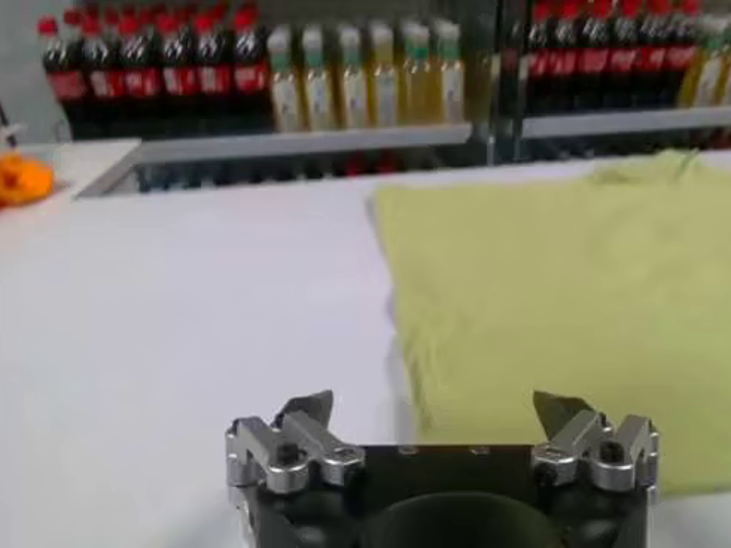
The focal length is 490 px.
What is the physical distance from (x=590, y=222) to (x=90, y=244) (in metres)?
0.491

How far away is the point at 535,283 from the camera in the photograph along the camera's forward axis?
1.262ft

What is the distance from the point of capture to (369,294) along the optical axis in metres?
0.390

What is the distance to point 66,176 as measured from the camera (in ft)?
2.282

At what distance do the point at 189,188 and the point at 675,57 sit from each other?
1178 millimetres

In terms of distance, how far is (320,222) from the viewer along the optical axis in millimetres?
511

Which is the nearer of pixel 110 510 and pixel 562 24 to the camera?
pixel 110 510

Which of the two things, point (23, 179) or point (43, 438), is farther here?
point (23, 179)

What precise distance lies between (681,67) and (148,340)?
1.261 meters

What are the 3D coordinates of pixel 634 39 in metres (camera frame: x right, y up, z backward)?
(0.600, 0.522, -1.048)

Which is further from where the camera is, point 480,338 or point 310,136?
point 310,136

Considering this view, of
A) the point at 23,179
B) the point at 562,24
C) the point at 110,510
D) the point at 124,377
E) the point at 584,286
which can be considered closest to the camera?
the point at 110,510

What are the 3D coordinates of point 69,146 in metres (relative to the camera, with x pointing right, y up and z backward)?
(-0.477, 0.205, -0.831)

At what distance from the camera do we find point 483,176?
0.601m

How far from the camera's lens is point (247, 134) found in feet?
3.518

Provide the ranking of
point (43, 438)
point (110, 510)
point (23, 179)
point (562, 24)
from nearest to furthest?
point (110, 510) < point (43, 438) < point (23, 179) < point (562, 24)

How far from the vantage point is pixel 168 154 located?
107.2 cm

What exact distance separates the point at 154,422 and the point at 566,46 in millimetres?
1111

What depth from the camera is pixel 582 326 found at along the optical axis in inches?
13.11

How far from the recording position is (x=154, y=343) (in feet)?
1.160

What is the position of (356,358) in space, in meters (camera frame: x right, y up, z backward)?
(-0.005, -0.056, -0.325)

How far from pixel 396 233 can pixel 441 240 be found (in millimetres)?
45

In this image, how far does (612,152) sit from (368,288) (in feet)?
3.895
